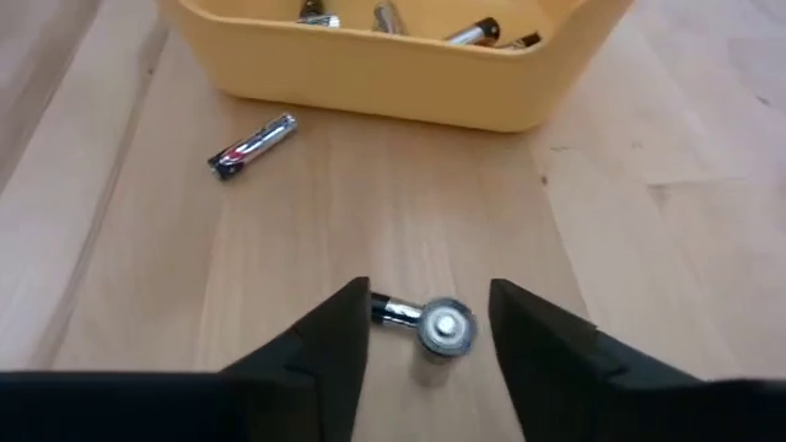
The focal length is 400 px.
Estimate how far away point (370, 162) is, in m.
0.179
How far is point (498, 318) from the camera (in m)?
0.100
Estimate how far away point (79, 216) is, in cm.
16.3
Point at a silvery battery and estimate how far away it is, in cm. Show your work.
Position in the image: (446, 323)
Opposite edges: (416, 339), (471, 347)
Size in pixels = √((471 − 416)² + (347 − 339)²) = 56 px
Actual size ≈ 1.3 cm
Depth = focal length × actual size / size in pixels = 400 × 1.3 / 56 = 9.3 cm
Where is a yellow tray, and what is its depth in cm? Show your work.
Position in the image: (350, 68)
Opposite edges: (204, 66), (583, 66)
Size in pixels = 583 − 204 = 379 px
Actual size ≈ 16.2 cm
Depth = focal length × actual size / size in pixels = 400 × 16.2 / 379 = 17.1 cm
